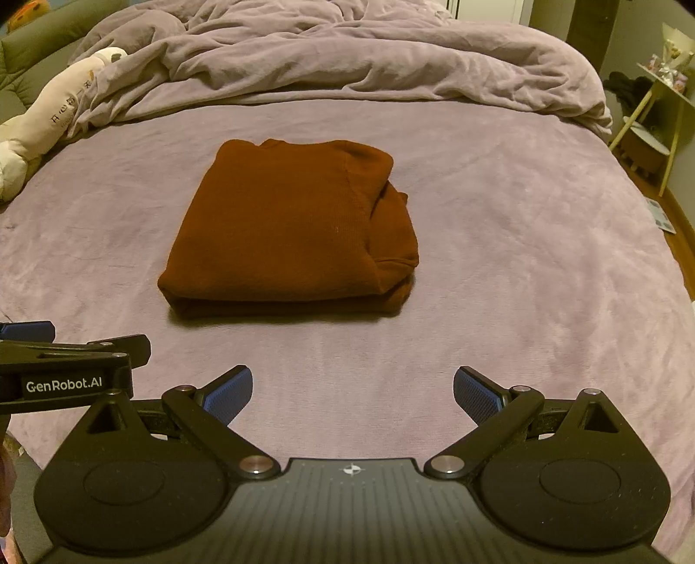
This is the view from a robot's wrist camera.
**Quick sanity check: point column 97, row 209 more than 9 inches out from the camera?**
Yes

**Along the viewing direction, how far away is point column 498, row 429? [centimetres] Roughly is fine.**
The estimated depth of point column 498, row 429 from the camera is 7 centimetres.

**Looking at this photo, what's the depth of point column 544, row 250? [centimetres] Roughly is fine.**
Relative to the camera, point column 544, row 250 sits at a depth of 32 centimetres.

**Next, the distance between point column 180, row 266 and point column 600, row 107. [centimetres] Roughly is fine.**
Between point column 180, row 266 and point column 600, row 107, the distance is 87 centimetres.

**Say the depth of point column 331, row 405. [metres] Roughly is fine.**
Relative to the camera, point column 331, row 405 sits at a depth of 0.23 metres.

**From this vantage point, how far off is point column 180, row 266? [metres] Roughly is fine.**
The camera sees point column 180, row 266 at a depth of 0.25 metres.

